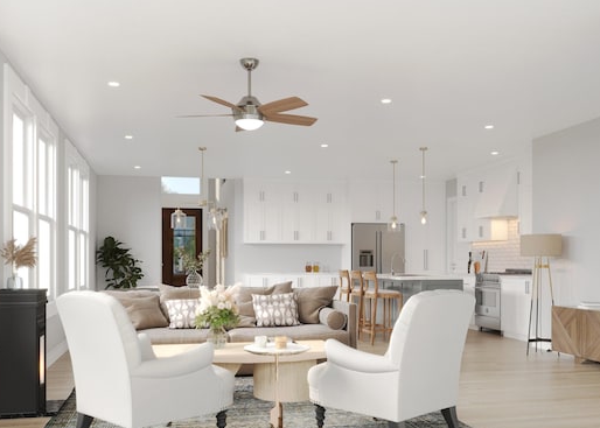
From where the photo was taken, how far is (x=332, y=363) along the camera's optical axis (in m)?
4.03

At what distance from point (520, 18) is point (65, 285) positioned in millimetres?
6290

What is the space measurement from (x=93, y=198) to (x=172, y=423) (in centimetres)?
769

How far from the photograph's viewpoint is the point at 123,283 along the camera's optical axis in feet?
37.8

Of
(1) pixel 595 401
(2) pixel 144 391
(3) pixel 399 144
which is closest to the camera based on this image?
(2) pixel 144 391

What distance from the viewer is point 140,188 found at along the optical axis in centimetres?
1203

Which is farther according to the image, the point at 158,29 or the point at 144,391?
the point at 158,29

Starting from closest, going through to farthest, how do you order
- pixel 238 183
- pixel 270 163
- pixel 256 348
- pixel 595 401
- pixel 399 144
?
pixel 256 348
pixel 595 401
pixel 399 144
pixel 270 163
pixel 238 183

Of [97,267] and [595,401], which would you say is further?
[97,267]

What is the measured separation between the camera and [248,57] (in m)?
4.95

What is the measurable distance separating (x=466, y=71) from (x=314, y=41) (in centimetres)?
145

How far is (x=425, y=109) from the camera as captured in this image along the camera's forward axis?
6.58 metres

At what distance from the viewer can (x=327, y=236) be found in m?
12.1

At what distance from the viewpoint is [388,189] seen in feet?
40.0

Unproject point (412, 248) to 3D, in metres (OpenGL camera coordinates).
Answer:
(2.14, -0.67, -12.18)

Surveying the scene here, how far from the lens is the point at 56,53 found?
490 centimetres

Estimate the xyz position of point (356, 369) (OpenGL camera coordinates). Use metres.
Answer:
(0.34, -0.94, -3.87)

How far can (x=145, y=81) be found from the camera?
5.62 metres

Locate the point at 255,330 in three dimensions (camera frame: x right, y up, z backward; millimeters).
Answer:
(-438, -1138, -6248)

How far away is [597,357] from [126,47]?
552 centimetres

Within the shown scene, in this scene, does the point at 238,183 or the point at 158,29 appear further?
the point at 238,183

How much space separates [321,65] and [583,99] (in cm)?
282

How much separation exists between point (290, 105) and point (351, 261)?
7.59m
